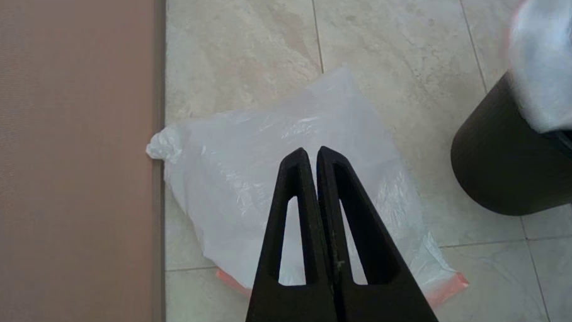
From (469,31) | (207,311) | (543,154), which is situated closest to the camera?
(543,154)

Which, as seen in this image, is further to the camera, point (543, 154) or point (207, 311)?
point (207, 311)

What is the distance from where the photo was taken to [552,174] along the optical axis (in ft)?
1.665

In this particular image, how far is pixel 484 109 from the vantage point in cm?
59.2

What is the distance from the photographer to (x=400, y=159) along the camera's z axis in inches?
26.64

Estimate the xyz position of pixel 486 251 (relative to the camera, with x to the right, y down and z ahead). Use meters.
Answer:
(0.332, 0.152, 0.692)

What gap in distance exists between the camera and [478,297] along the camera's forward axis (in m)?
0.666

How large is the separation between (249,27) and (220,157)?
0.382 metres

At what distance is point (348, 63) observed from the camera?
2.702ft

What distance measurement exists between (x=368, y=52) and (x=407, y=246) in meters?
0.397

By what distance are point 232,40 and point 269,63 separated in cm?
9.0

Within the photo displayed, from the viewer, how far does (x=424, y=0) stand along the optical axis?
0.899 m

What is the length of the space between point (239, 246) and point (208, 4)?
557 mm

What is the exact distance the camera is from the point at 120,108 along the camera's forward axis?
1.769ft

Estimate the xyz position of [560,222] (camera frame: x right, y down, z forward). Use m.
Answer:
(0.469, 0.105, 0.714)

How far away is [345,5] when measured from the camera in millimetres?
879

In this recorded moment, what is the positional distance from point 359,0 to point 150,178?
57.2cm

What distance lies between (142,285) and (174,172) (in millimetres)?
162

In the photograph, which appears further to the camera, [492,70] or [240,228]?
[492,70]

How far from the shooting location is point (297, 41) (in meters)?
0.836

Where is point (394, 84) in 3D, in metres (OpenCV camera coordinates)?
(0.205, -0.147, 0.810)

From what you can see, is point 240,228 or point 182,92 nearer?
point 240,228

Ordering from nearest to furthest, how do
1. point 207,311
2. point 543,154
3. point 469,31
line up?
point 543,154, point 207,311, point 469,31
